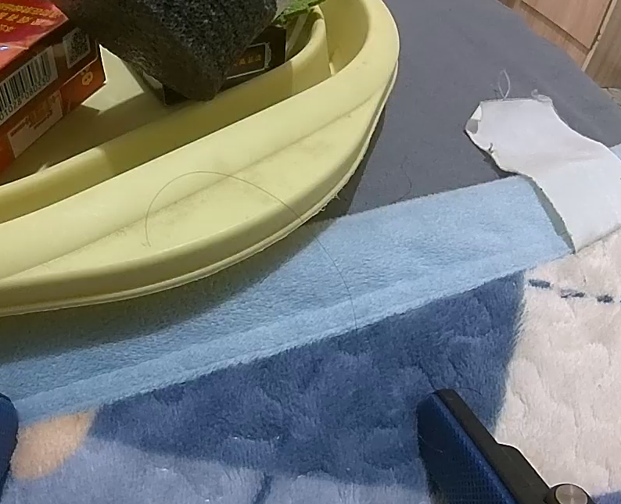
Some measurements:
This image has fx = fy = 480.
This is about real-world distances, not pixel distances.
The distance separating the spot at (113, 205) and the spot at (465, 364) is roughly 9 cm.
The spot at (546, 41) sits 28 cm from the camera.
Between the spot at (161, 473) and the spot at (472, 341), the distance is 8 cm.
Comparing the spot at (161, 473) with the spot at (465, 364), the nearer to the camera is the spot at (161, 473).
Checking the spot at (472, 341) against the spot at (113, 205), the one with less depth is the spot at (113, 205).
